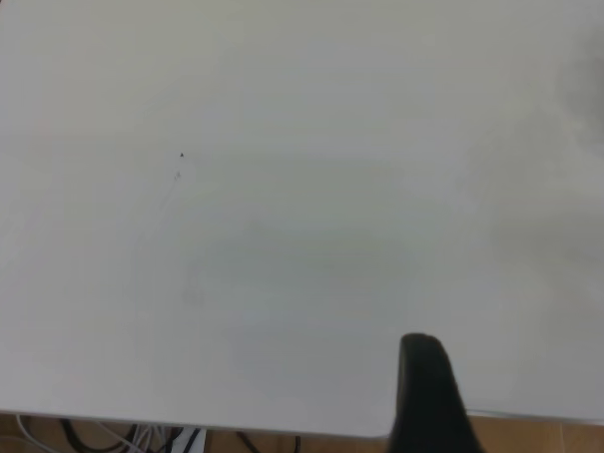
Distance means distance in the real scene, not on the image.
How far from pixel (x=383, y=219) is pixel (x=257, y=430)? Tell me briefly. 20.6 cm
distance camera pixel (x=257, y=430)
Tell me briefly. 46.6 cm or so.
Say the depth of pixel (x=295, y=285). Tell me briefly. Somewhere near 51.0 cm.
